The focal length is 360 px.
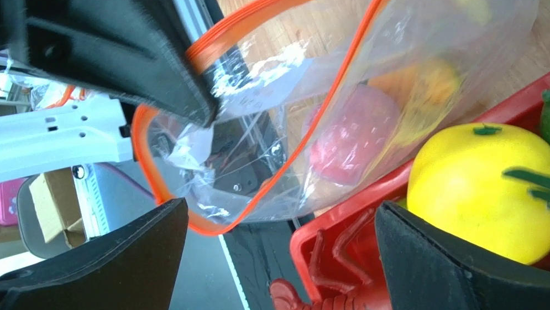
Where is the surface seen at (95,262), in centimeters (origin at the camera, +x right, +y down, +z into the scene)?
(-4.1, 2.5, 8.1)

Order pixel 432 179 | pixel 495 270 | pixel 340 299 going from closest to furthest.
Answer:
pixel 495 270 < pixel 432 179 < pixel 340 299

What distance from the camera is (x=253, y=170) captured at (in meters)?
0.187

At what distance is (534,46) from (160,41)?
0.276m

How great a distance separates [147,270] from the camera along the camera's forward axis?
105 mm

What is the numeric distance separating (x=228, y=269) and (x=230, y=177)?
348 millimetres

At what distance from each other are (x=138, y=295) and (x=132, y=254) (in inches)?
0.51

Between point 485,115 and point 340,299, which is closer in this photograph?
point 485,115

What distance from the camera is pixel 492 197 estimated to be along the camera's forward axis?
17.0 cm

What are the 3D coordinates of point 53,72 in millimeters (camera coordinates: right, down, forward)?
(-96, -35, 155)

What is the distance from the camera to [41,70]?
153 mm

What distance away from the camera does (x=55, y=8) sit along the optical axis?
0.481ft

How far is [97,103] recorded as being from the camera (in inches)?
14.92

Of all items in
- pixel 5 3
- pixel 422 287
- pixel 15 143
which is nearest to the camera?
pixel 422 287

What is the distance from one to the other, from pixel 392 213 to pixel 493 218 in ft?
0.268

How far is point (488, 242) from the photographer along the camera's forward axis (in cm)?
17.3

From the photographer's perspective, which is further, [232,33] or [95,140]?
[95,140]

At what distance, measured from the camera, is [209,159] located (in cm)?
18.8

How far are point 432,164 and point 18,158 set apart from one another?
0.357 metres

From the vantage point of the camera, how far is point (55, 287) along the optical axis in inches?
2.50

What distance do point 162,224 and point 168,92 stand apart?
6.6 centimetres

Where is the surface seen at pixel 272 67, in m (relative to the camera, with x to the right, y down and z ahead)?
(-0.001, -0.038, 0.155)
